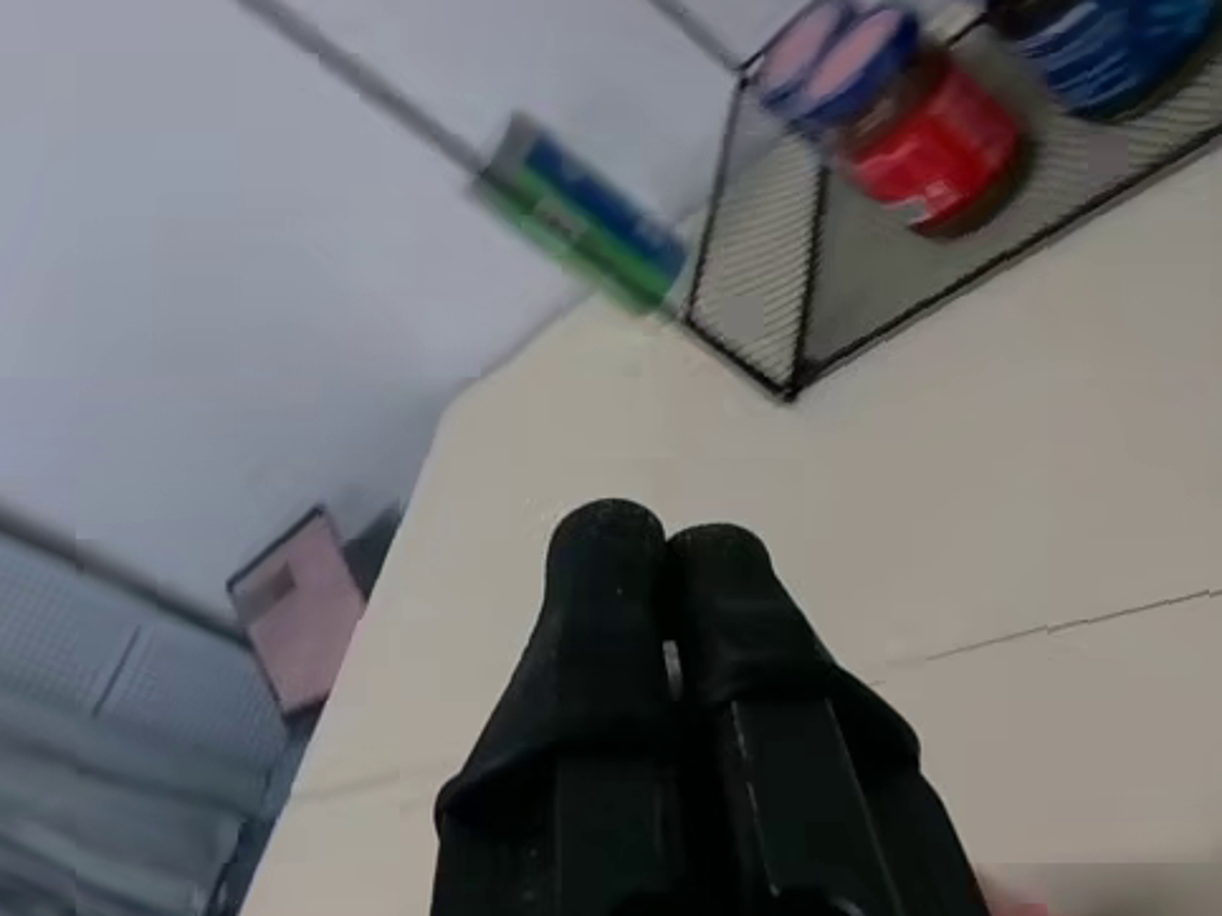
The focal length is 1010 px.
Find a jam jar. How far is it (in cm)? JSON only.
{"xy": [919, 132], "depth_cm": 37.2}
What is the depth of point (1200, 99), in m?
0.330
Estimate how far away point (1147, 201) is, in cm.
33.0
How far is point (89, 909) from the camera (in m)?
1.248
